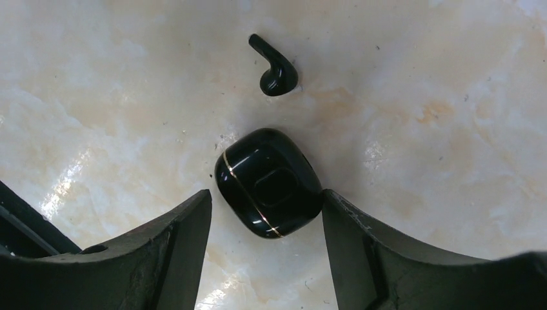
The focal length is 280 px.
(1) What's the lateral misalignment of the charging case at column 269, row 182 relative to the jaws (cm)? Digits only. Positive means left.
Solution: -0.2
